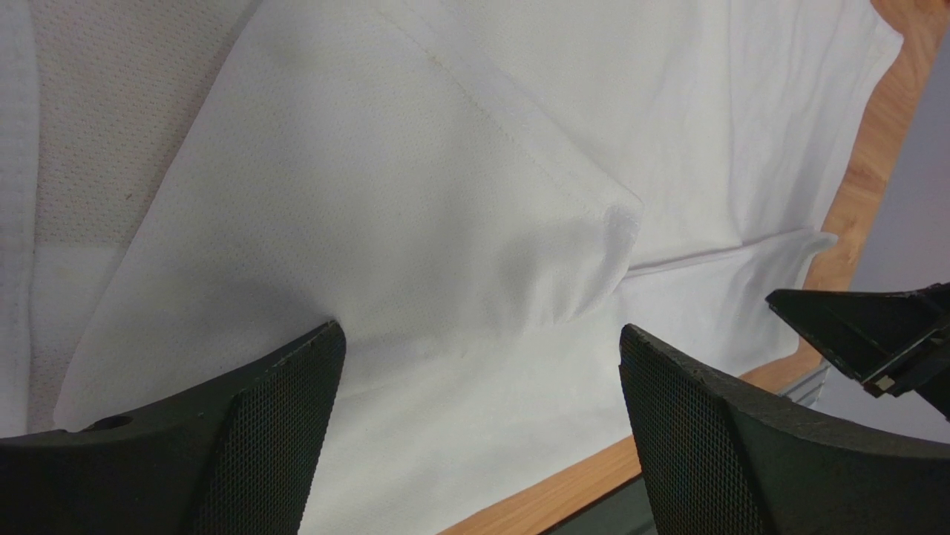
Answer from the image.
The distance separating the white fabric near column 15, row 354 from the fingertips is 11.1 cm.
